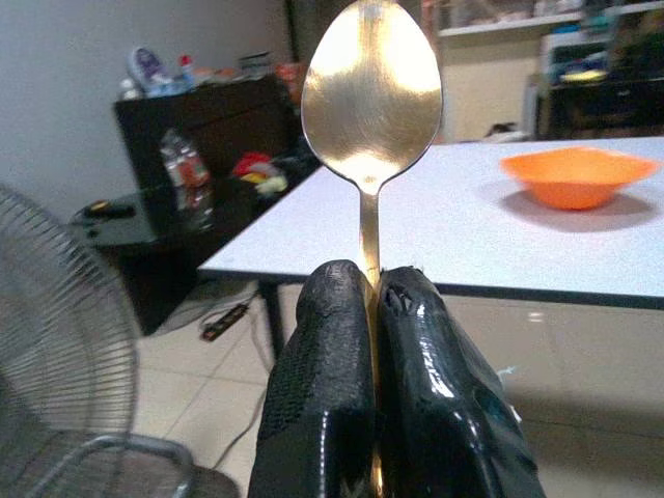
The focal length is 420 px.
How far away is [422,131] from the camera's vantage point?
11.9cm

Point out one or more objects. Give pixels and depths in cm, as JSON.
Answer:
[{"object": "glossy metal spoon", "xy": [372, 98], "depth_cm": 12.1}]

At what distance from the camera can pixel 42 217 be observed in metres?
0.414

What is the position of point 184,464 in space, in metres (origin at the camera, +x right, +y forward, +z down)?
(-0.206, 0.572, 0.292)

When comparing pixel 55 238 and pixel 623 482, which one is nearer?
pixel 55 238

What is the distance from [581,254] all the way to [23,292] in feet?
1.933

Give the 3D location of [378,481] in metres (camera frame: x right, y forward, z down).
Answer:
(0.007, 0.067, 0.037)

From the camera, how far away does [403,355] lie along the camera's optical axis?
6.6 cm

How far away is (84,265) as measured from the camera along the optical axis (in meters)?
0.447

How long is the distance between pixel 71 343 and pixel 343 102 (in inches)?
16.71

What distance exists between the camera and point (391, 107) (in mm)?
120

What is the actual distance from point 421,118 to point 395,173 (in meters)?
0.017

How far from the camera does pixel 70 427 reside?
0.429 metres

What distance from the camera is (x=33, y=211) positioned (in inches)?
16.10

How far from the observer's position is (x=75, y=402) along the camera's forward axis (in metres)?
0.428

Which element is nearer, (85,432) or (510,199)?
(85,432)

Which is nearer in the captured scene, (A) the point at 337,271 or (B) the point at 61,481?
(A) the point at 337,271

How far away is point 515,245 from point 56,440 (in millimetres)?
550
